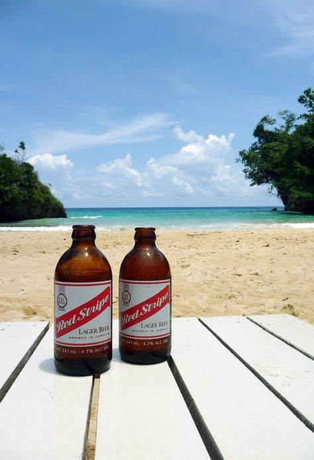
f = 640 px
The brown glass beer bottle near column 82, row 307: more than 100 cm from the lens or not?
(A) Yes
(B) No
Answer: B
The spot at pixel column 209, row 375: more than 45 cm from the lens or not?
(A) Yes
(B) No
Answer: A
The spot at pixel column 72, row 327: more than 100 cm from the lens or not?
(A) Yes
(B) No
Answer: B
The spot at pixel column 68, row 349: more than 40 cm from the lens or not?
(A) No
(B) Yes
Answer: B
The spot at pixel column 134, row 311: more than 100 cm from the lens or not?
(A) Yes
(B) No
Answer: B
